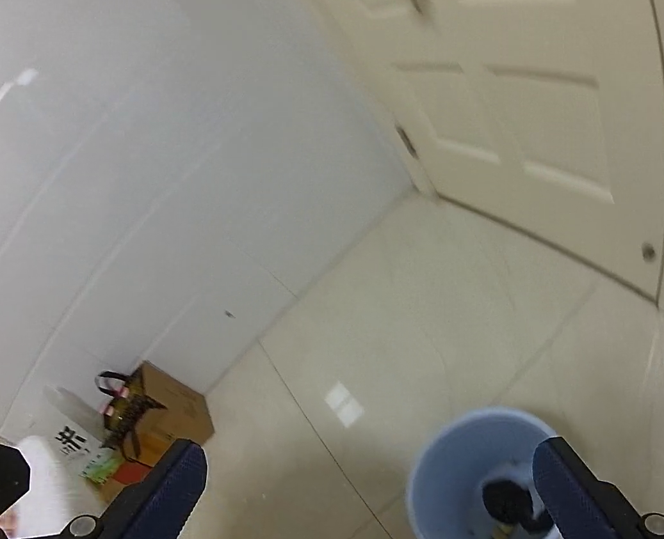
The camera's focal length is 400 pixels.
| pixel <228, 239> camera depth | 1.162 meters. |
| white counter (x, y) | Not found. |
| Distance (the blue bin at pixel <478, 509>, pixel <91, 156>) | 1.206 meters. |
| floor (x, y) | <376, 317> |
